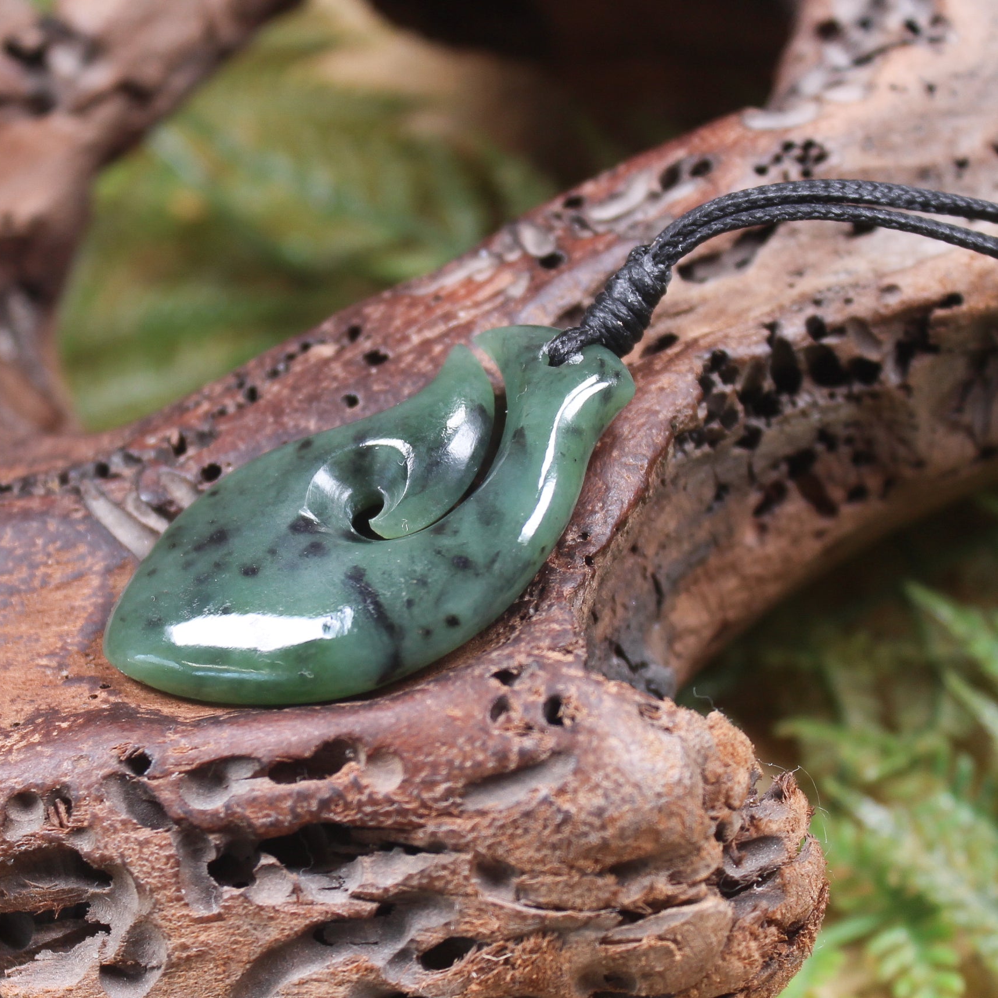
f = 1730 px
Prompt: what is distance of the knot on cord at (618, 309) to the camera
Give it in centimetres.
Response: About 12.1 cm.

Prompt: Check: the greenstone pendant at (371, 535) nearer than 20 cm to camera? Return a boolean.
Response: True

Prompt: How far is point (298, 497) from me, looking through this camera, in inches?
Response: About 4.7 in.

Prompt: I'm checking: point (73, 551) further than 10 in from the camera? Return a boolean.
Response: False

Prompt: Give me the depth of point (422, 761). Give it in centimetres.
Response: About 11.0 cm.

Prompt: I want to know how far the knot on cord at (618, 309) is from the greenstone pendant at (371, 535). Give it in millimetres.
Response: About 23 mm.

